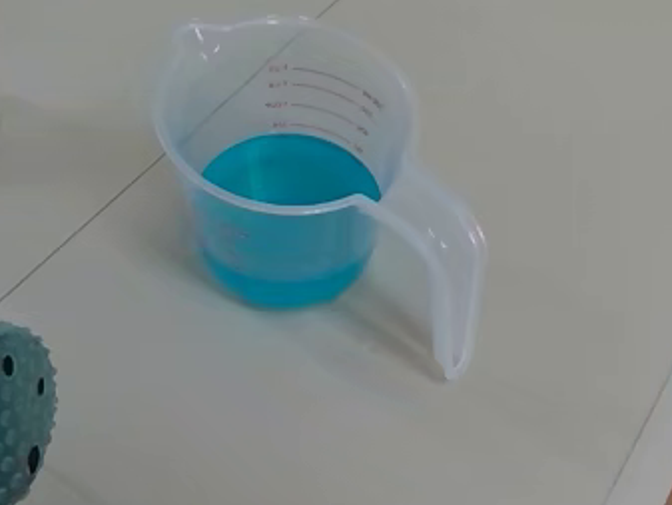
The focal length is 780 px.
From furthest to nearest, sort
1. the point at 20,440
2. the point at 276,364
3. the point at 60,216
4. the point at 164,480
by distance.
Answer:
the point at 60,216, the point at 276,364, the point at 164,480, the point at 20,440

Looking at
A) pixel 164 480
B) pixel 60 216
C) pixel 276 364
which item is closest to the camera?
pixel 164 480

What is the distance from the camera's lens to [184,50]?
0.305m

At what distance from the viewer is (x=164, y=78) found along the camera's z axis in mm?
294

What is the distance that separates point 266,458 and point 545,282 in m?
0.147

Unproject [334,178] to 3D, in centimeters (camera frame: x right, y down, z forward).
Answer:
(0.0, -3.2, 35.6)

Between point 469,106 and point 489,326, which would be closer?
point 489,326

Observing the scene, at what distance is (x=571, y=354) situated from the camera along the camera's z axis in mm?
329

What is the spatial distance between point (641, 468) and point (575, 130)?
18.3 cm

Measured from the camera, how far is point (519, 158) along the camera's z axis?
15.42 inches

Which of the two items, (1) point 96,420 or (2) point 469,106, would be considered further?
(2) point 469,106

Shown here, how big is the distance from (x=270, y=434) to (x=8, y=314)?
0.120 meters

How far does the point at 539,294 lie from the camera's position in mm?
346

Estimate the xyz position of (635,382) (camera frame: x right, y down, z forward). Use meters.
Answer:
(0.129, 0.055, 0.322)

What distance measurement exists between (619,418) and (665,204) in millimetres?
123

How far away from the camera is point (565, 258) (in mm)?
358

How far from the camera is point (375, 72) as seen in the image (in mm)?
317

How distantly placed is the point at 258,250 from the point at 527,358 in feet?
0.402

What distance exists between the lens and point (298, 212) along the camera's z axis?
278mm

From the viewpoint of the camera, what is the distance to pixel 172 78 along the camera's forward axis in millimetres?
301

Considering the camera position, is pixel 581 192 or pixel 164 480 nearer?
pixel 164 480

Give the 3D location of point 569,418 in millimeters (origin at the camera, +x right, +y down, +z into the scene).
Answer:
(97, 69, 312)

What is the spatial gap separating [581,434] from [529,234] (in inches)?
3.98
